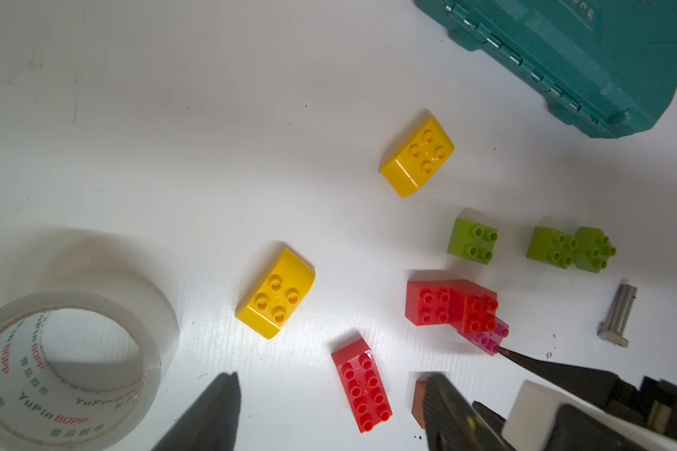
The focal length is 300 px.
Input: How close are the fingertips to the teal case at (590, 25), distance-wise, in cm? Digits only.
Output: 30.1
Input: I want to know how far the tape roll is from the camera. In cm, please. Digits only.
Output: 17.9
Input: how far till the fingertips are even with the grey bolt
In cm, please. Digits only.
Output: 17.7
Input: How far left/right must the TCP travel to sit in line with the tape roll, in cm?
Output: left 17.0
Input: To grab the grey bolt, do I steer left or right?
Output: right
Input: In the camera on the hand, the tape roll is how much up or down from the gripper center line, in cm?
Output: down 9.2
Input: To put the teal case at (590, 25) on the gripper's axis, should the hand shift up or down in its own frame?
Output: up
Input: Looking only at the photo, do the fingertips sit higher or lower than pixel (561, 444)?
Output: higher
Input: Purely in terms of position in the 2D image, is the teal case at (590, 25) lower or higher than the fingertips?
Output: higher
